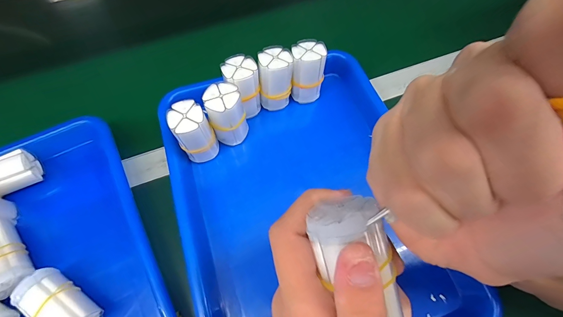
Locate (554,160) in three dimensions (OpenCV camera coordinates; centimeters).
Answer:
(7.2, 0.0, 7.5)

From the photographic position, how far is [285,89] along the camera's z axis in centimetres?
32.7

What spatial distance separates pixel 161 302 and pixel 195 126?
0.162 metres

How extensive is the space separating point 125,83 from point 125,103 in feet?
0.164

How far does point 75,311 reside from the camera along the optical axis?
244 millimetres

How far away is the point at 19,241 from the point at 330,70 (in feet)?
1.304

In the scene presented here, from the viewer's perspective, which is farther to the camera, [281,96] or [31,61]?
[31,61]

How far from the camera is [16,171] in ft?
0.975

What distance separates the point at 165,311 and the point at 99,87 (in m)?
0.633

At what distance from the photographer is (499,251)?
103 mm

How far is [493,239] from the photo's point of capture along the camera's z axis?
0.102 metres

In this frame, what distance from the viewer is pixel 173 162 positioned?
292mm

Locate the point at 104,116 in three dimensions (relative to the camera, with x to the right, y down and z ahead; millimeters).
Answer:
(-441, -104, 705)

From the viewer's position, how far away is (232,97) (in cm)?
27.6

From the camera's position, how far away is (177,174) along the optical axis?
0.288 metres

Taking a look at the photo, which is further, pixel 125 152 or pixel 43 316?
pixel 125 152

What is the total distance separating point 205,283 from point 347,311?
0.169m

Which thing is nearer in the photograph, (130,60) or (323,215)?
(323,215)

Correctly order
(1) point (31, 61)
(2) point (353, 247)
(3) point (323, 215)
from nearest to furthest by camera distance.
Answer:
(2) point (353, 247) < (3) point (323, 215) < (1) point (31, 61)

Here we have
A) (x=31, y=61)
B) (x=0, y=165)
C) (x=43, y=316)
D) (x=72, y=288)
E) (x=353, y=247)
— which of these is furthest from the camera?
(x=31, y=61)

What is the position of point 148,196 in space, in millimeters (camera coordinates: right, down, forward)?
(-158, 45, 335)

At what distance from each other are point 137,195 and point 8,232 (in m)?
0.121

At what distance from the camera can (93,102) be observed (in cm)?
68.6
